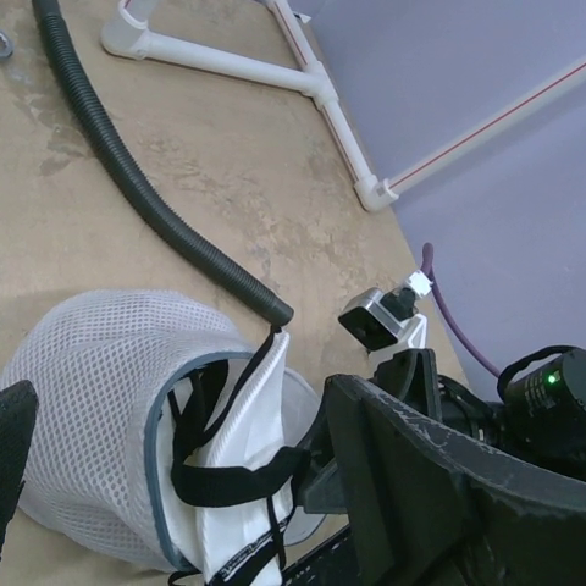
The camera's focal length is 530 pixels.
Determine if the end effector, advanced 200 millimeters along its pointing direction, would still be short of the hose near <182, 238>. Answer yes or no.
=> Yes
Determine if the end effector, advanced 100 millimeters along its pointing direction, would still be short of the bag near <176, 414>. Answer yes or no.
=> No
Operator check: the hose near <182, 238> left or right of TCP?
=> Pretty sure it's left.
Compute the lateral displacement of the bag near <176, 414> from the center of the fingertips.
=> Looks like 1.5 centimeters left.
